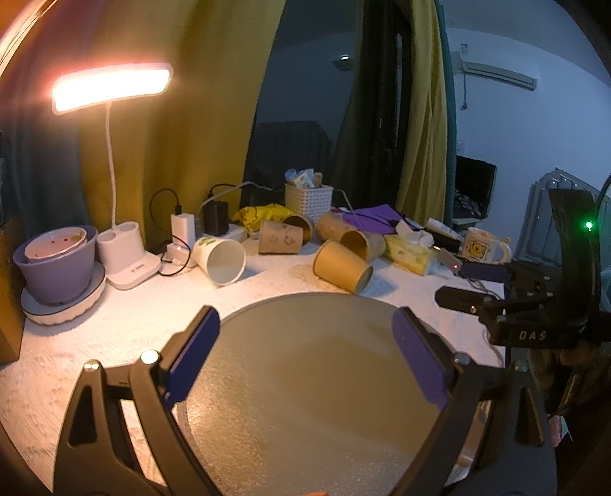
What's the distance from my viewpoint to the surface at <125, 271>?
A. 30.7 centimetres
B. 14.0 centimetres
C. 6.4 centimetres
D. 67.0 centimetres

A.

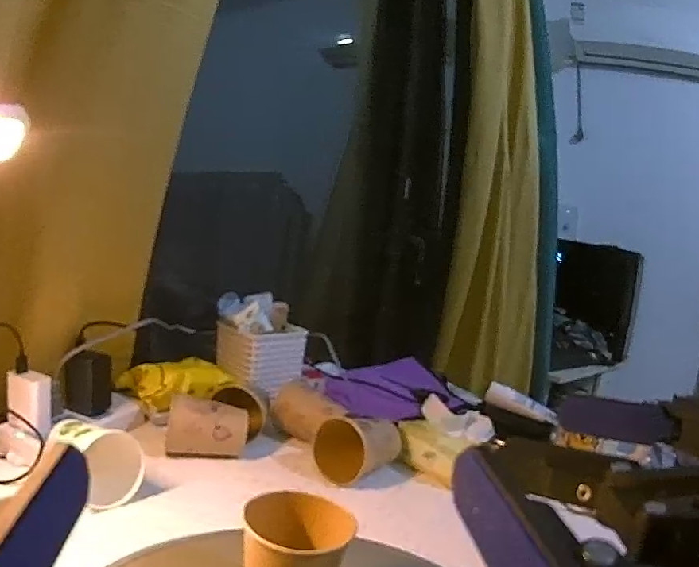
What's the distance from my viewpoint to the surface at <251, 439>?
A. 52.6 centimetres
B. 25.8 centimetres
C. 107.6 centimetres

A.

